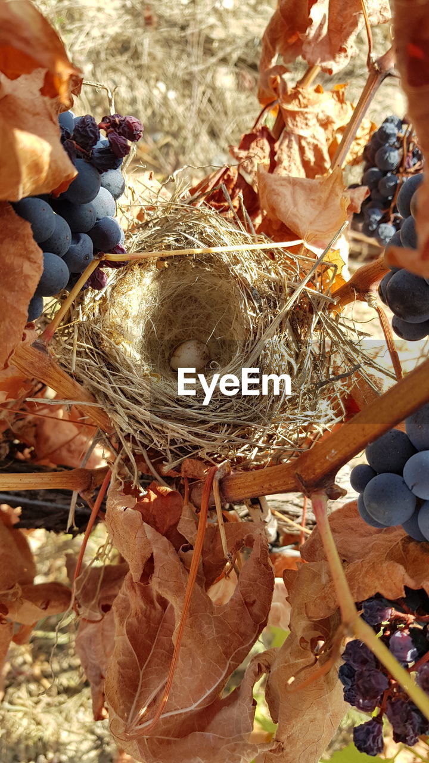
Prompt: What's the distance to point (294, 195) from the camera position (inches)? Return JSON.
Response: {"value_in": 14.3}

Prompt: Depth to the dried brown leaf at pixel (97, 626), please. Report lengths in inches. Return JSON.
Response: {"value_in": 15.8}

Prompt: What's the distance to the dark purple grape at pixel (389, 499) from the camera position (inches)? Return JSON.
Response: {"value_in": 10.0}

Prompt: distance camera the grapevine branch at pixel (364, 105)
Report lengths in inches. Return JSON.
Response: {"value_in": 14.0}

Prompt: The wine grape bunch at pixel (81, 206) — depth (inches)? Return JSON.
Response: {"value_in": 11.2}

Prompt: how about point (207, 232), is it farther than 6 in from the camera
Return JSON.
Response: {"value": true}

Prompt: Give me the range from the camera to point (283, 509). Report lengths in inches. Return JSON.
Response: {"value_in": 16.2}

